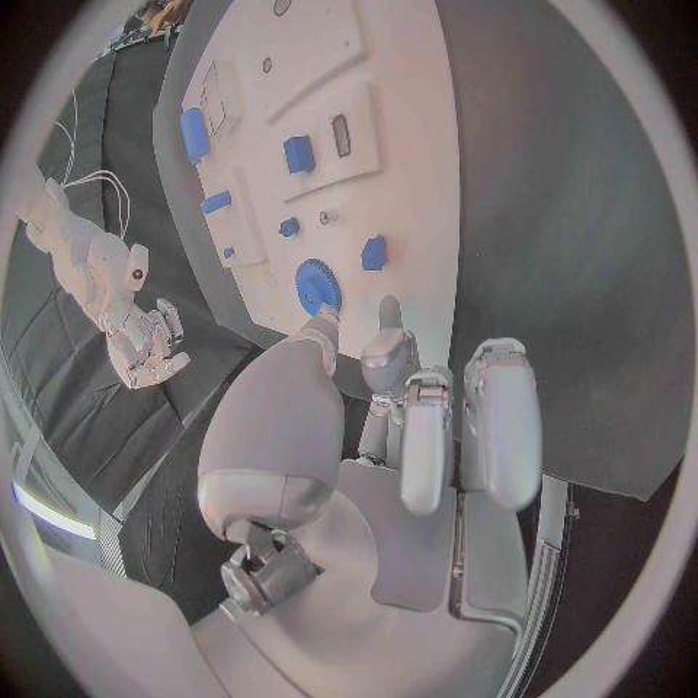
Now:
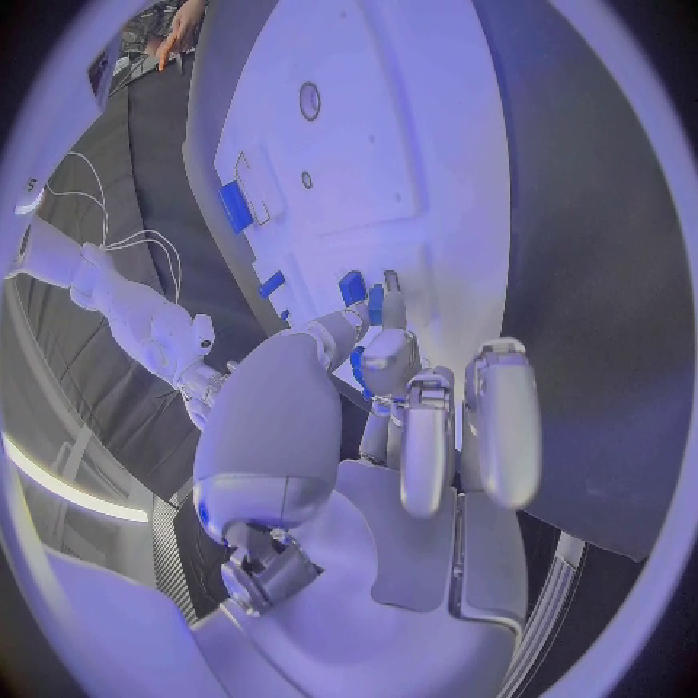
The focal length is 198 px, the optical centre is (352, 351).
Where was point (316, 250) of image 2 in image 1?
[266, 142]
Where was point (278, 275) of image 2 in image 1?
[225, 195]
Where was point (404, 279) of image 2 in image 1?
[354, 124]
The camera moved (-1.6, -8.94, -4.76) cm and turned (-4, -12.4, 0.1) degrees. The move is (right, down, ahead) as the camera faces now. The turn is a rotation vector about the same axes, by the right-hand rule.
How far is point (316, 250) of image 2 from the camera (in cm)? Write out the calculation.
In image 1: (266, 142)
Lens distortion: too large to triangulate
Depth ≈ 19.0 cm
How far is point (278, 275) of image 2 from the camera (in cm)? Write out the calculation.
In image 1: (225, 195)
Lens distortion: too large to triangulate
Depth ≈ 25.8 cm
